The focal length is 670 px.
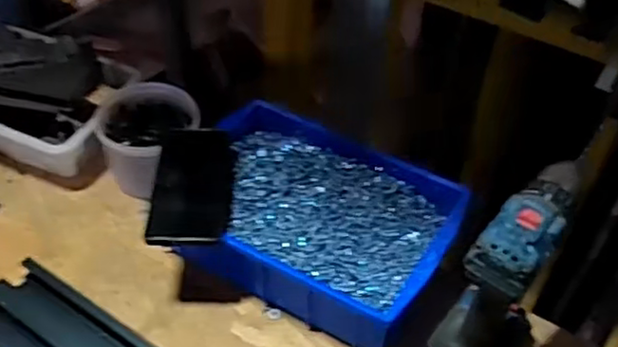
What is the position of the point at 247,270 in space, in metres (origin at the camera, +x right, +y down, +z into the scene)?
(-0.065, 0.105, 0.715)

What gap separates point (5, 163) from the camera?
2.791 feet

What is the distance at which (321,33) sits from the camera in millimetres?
949

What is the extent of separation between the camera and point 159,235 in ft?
2.147

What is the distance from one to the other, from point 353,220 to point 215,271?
161 millimetres

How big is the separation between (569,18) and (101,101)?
0.529 m

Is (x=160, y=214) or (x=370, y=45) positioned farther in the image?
(x=370, y=45)

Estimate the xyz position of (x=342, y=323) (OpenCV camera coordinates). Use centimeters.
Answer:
(3.3, 14.7, 64.6)

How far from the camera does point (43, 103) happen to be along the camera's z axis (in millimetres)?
826

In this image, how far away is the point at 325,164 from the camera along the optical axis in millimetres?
780

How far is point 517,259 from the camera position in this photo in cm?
49.4

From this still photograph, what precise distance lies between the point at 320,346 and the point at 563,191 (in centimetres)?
28.5

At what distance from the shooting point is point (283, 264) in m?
0.661

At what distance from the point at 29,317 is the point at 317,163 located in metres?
0.347

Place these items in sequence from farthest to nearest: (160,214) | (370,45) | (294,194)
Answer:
(370,45) → (294,194) → (160,214)

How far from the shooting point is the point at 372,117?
3.257 feet

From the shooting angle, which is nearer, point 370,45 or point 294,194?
point 294,194

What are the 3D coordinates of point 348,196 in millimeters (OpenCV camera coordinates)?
(45, 27, 754)

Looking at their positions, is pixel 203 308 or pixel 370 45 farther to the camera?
pixel 370 45

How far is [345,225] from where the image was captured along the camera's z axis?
729 mm

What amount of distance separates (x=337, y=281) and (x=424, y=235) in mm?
113

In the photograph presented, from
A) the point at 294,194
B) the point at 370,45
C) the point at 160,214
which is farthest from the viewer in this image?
the point at 370,45

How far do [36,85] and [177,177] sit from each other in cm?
24.9
